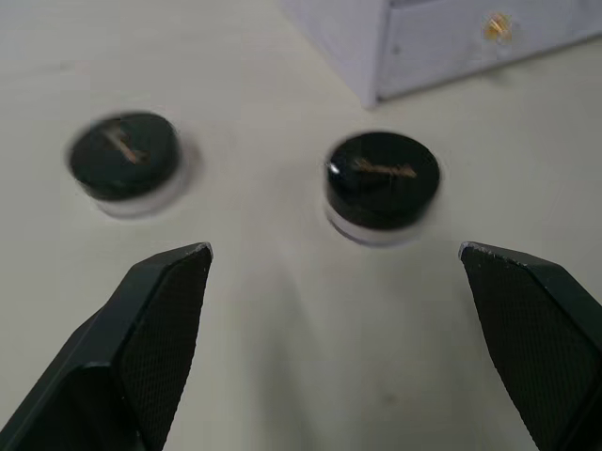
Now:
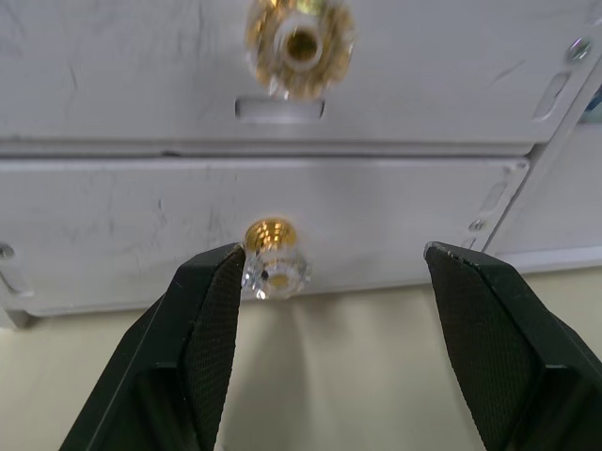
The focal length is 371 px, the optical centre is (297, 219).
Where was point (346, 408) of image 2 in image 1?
[531, 101]
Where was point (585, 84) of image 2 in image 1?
out of view
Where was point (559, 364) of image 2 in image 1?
on the gripper
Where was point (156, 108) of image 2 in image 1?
out of view
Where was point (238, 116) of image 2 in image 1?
out of view
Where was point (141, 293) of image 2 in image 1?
[426, 76]
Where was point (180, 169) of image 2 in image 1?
out of view
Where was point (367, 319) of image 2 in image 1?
[519, 71]
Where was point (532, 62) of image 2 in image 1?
out of view
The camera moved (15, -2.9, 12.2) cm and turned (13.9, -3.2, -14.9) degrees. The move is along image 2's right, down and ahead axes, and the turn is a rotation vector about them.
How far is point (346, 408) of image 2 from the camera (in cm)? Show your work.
In image 1: (531, 101)
Lens distortion: small
Corrected for the turn = (531, 101) rotated by (-13.9, 3.2, 14.9) degrees = (565, 258)
Disparity in x = 565 - 346 = 219 px
Pixels from centre = 565 - 297 = 268 px
Depth = (focal length · move right - pixels from centre · move ahead) / disparity = (371 · 15 - 268 · 12.2) / 219 = (5565 - 3269.6) / 219 = 2295.4 / 219 = 10.5 cm
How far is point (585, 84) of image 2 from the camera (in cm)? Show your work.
In image 1: out of view, so can't triangulate
Estimated depth ≈ 9.1 cm
